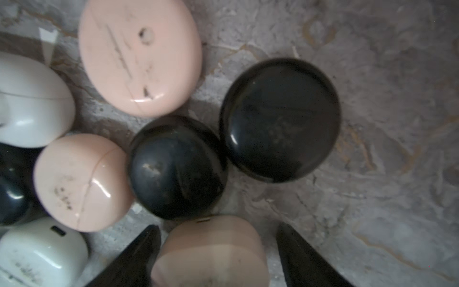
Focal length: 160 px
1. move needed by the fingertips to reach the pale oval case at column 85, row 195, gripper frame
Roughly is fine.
65mm to the left, 32mm up and 5mm back, relative to the hand.
